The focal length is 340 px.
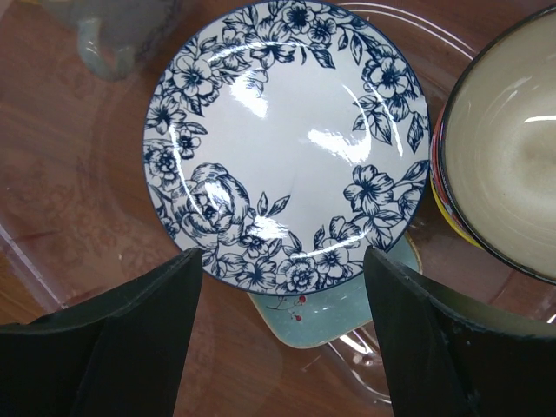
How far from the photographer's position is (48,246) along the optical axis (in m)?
0.354

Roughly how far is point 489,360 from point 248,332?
0.927ft

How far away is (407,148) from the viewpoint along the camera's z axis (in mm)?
241

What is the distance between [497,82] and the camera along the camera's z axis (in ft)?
0.553

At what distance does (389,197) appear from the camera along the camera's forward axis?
0.247m

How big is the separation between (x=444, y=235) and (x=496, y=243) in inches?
4.83

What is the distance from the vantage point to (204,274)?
1.058 feet

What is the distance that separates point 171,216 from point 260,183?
0.251 ft

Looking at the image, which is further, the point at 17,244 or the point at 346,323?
the point at 17,244

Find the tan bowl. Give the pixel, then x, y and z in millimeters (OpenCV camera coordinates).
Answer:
(512, 148), at (129, -37, 191)

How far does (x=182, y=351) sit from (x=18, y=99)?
1.232 feet

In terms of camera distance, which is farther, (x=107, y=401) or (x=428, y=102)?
(x=428, y=102)

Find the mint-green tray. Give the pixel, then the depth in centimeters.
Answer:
(347,317), 27.7 centimeters

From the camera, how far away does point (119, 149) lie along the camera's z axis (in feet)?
1.095

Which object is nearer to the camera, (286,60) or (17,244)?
(286,60)

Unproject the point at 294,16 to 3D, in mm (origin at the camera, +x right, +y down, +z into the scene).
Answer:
(7, -142, 244)

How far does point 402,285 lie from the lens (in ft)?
0.325

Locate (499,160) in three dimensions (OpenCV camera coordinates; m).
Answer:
(0.119, -0.030, 0.188)

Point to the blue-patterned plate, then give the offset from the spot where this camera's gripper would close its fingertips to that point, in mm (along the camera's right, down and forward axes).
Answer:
(287, 143), offset (3, -72, 116)

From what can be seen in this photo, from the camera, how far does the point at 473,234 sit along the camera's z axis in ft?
0.534
